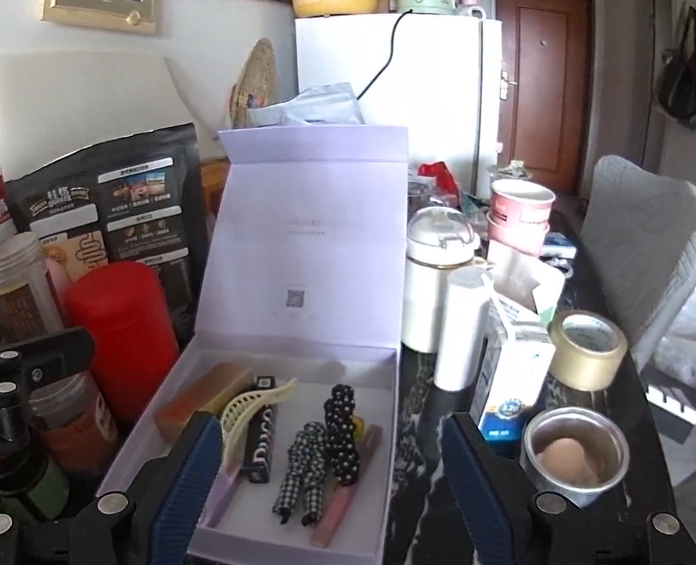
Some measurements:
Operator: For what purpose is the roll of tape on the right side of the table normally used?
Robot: It is normally used for sealing packages or sticking things together.
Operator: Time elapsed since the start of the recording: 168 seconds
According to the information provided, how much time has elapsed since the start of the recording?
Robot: The time elapsed since the start of the recording is 168 seconds.
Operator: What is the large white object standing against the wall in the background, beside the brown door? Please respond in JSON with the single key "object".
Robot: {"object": "refrigerator"}
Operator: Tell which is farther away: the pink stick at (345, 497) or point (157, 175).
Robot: Point (157, 175)
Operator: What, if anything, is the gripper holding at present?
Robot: Nothing
